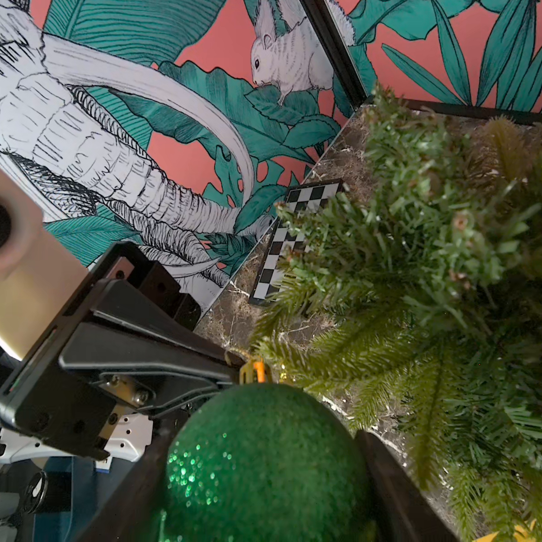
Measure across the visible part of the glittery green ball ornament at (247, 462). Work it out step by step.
True size ≈ 4.7 cm
Endpoints: (167, 462), (364, 462)
Size in the image = 364 - 167 = 197 px
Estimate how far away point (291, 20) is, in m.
0.62
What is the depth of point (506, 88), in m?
0.48
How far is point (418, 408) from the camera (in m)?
0.14
